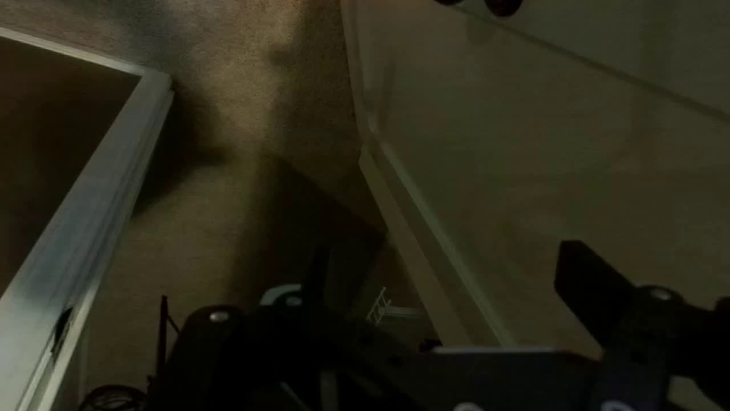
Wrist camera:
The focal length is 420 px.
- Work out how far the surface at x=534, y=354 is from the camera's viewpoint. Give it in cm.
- 9.6 cm
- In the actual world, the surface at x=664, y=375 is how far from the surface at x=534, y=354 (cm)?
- 2.5 cm
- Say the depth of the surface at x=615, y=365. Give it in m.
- 0.082 m
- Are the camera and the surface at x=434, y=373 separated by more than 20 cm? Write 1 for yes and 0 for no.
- 0
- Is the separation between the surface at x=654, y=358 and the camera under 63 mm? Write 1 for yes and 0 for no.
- 0
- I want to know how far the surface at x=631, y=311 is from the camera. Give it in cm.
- 10.5 cm
